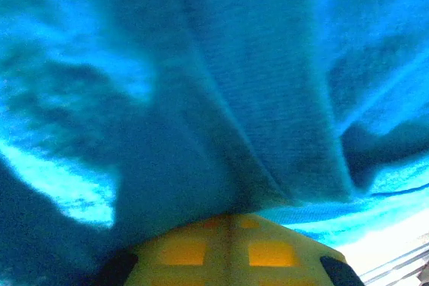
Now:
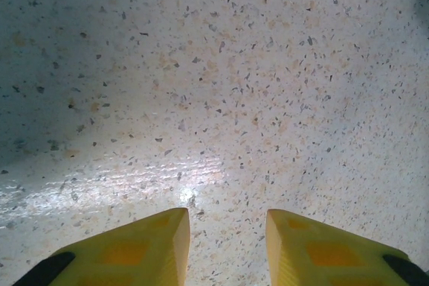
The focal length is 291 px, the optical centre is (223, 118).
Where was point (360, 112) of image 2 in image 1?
out of view
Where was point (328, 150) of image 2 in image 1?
out of view
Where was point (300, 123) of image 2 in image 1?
out of view
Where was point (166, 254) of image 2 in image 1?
on the gripper
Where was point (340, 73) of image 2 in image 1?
out of view
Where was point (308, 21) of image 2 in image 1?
out of view
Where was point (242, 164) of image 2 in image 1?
out of view
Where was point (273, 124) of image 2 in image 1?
out of view
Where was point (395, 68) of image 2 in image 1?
out of view
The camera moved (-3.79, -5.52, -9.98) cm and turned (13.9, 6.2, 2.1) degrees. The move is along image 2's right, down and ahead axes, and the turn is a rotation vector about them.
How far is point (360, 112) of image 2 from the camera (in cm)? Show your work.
In image 1: out of view, so can't triangulate
Estimated depth ≈ 19.5 cm
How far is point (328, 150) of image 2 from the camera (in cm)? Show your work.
In image 1: out of view, so can't triangulate
Estimated depth ≈ 18.8 cm
